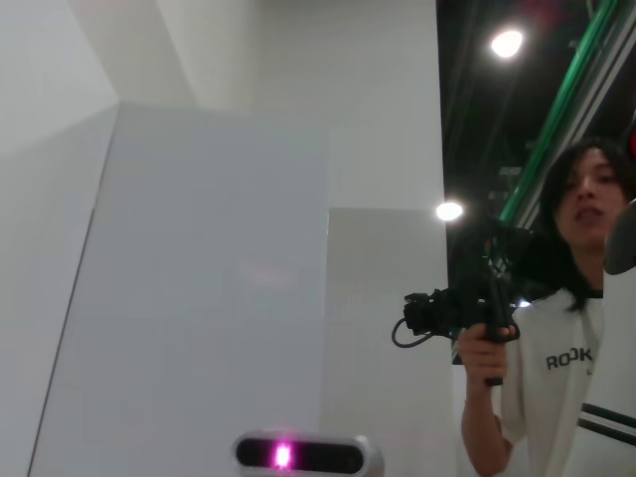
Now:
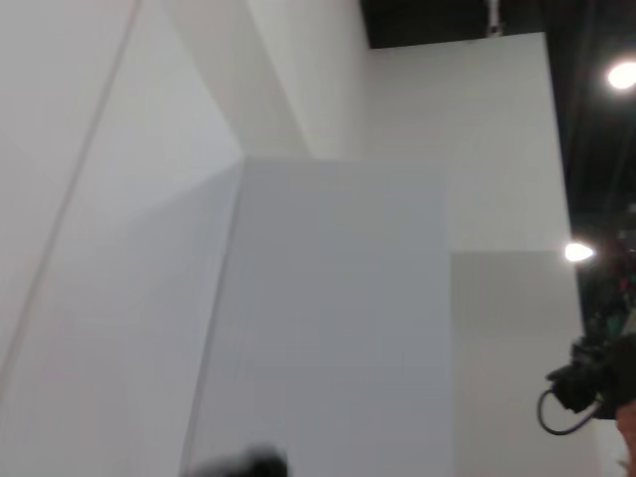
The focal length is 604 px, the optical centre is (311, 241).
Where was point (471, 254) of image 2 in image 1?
[352, 211]
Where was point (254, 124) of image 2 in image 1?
[132, 63]
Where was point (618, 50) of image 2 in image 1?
[504, 16]
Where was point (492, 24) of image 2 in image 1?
out of view
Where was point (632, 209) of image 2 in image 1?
[502, 172]
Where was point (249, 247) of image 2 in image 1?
[121, 197]
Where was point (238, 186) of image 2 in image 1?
[110, 130]
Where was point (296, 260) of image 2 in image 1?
[172, 214]
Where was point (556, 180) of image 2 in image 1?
[435, 143]
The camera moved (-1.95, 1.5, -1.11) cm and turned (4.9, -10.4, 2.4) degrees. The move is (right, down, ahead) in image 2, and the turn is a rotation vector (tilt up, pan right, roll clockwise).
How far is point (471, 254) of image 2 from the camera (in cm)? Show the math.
In image 1: (352, 211)
Lens distortion: small
With the camera's turn undone = (352, 211) rotated by (-4.9, 10.4, -2.4) degrees = (464, 259)
Disparity in x = 464 − 471 = -7 px, too small to triangulate
Depth ≈ 198.1 cm
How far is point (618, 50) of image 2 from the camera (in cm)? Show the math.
In image 1: (504, 16)
Lens distortion: small
With the camera's turn undone = (504, 16) rotated by (-4.9, 10.4, -2.4) degrees = (616, 48)
Disparity in x = 616 − 618 = -2 px, too small to triangulate
Depth ≈ 338.3 cm
